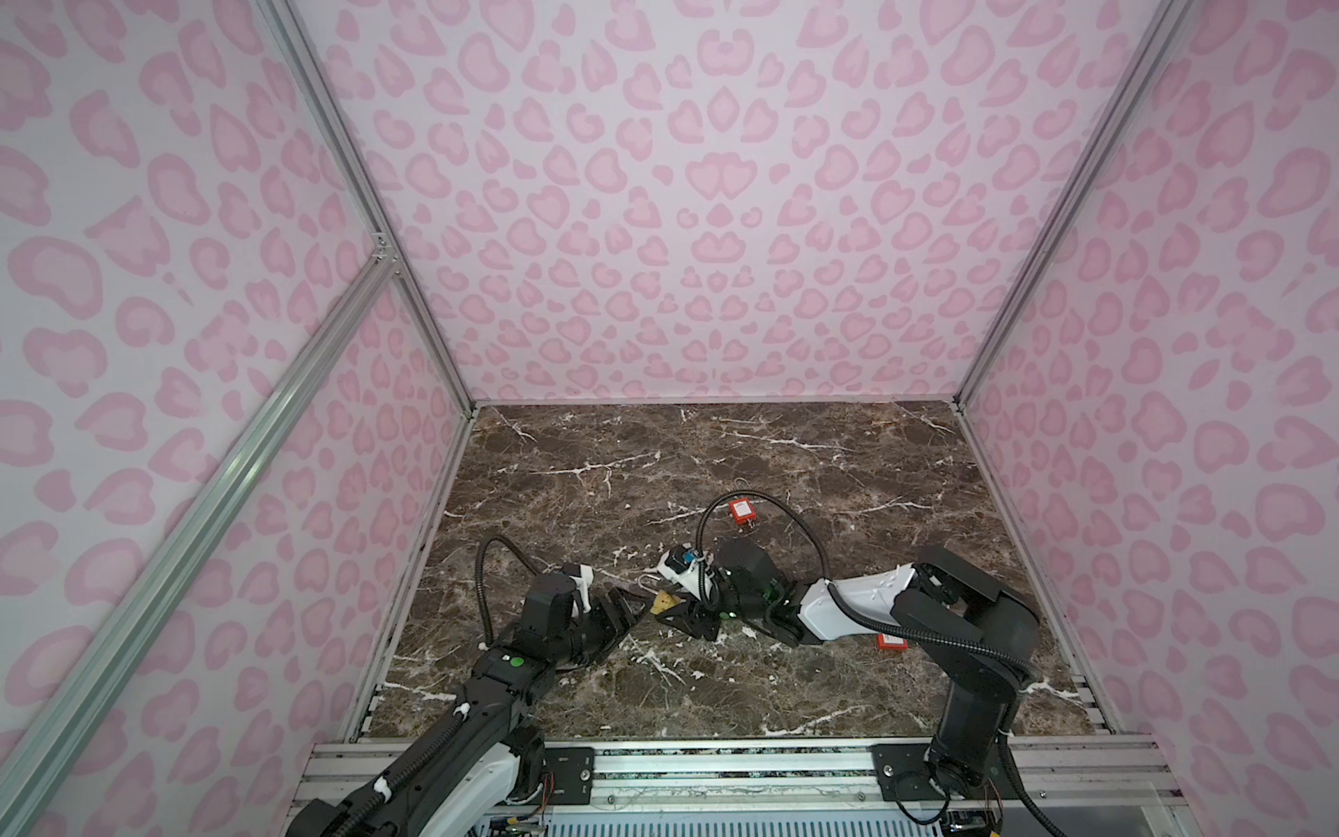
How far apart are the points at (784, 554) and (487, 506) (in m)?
0.59
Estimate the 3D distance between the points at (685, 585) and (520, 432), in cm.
59.7
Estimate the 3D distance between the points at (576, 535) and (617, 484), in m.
0.14
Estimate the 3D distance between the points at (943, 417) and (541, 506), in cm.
91.7
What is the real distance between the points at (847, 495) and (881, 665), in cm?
33.5
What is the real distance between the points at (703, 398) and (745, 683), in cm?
65.6
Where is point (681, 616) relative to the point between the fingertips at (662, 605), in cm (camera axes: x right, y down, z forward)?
3.3, -0.7, -7.8
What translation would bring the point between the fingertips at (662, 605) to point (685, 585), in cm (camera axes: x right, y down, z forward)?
3.9, -5.4, -8.3
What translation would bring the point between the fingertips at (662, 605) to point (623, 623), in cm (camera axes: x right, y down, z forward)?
-5.1, -0.7, -10.7
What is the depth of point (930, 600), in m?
0.50
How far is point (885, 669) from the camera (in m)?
0.85
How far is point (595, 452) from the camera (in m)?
1.14
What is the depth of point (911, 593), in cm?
50.8
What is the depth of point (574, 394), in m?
1.26
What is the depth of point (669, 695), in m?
0.82
